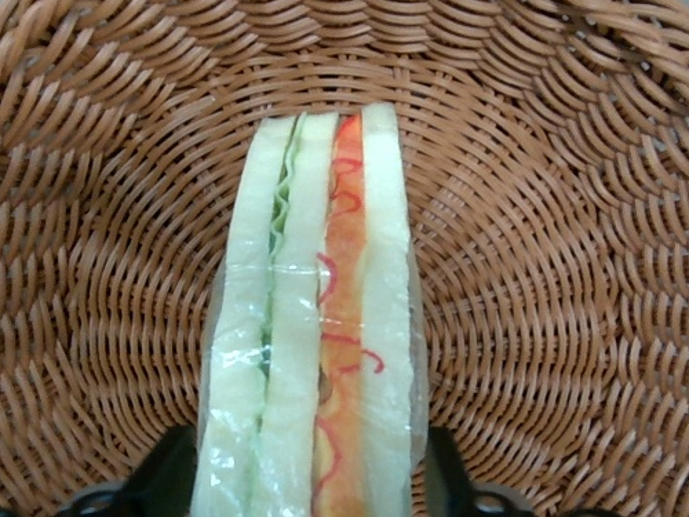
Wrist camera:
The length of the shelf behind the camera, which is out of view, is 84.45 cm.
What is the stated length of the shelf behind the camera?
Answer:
84.45 cm
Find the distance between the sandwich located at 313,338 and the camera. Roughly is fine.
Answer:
13 centimetres
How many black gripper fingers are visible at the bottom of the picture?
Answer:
Two gripper fingers
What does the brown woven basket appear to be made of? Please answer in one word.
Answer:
Wicker
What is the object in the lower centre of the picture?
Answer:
It is a sandwich in clear plastic wrapping.
